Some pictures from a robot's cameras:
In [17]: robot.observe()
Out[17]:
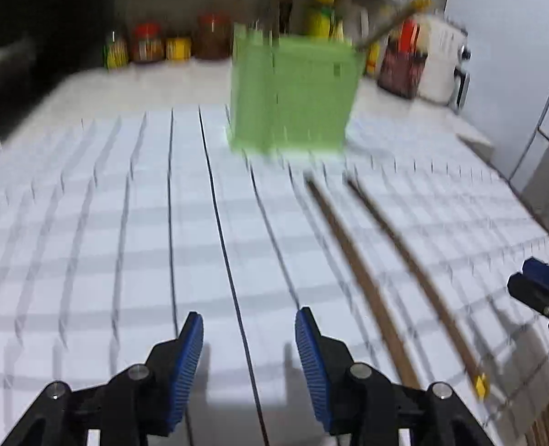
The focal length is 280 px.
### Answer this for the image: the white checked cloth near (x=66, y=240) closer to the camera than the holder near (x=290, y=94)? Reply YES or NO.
YES

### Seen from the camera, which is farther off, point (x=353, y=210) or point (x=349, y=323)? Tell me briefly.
point (x=353, y=210)

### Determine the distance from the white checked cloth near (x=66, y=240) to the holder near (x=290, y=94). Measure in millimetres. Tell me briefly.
Estimated: 251 millimetres.

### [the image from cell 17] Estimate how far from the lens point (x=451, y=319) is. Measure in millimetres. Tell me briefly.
187 millimetres or so.

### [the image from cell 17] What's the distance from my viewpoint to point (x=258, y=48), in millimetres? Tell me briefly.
Roughly 227 millimetres from the viewpoint.

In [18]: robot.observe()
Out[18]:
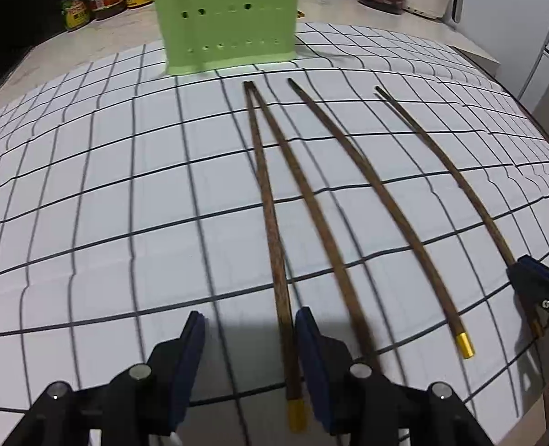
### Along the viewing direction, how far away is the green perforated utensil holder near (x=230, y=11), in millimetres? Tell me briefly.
Approximately 205 millimetres.

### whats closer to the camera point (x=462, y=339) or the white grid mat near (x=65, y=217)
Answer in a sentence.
Point (x=462, y=339) is closer.

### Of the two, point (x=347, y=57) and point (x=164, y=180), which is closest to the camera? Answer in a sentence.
Point (x=164, y=180) is closer.

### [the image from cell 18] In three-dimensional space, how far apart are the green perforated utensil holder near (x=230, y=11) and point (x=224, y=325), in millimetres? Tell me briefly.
Best guess: 259 millimetres.

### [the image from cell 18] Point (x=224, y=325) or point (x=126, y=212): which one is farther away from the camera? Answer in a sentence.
It would be point (x=126, y=212).

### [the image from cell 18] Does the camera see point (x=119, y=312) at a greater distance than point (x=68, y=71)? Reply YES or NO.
NO

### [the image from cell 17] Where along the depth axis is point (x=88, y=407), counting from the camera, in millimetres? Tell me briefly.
Approximately 55 millimetres.

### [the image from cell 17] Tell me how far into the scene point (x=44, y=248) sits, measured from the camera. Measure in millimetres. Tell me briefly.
Close to 172 millimetres.

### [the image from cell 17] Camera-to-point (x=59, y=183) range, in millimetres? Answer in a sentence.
Point (x=59, y=183) sits about 229 millimetres away.

